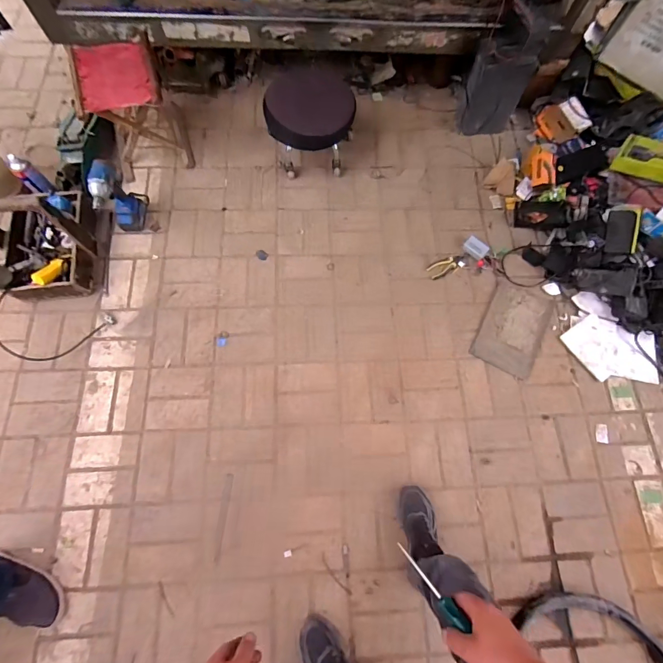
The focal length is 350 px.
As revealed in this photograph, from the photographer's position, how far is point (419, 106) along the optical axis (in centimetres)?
148.4

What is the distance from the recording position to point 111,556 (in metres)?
0.94

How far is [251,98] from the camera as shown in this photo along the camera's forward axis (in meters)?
1.44

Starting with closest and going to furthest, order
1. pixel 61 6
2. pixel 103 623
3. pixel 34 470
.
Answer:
1. pixel 103 623
2. pixel 34 470
3. pixel 61 6

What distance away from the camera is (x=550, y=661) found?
2.977 ft

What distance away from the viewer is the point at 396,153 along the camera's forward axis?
139.4 centimetres

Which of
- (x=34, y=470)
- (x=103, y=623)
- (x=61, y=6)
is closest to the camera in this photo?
(x=103, y=623)

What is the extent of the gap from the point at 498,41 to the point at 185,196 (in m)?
1.22

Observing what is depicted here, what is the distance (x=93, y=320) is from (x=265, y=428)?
668 mm

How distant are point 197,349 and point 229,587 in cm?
67.4

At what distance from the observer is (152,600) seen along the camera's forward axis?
90.9 cm

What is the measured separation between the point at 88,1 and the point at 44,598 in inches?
69.87

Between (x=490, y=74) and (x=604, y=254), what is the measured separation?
0.74 meters

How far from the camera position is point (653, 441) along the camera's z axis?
108.4 cm

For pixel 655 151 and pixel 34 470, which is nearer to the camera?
pixel 34 470

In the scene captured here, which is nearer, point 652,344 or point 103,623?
point 103,623

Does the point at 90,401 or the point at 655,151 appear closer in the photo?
the point at 90,401

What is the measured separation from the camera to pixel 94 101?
112.1 centimetres

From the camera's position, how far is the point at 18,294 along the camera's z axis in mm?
1079

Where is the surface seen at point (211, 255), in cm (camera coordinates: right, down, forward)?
(-43.2, -27.3, 124.2)

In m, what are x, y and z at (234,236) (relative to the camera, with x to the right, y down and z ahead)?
(-0.353, -0.344, 1.257)

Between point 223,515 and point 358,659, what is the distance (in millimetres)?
498

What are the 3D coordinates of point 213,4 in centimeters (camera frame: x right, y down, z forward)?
(-40.8, -112.4, 119.2)
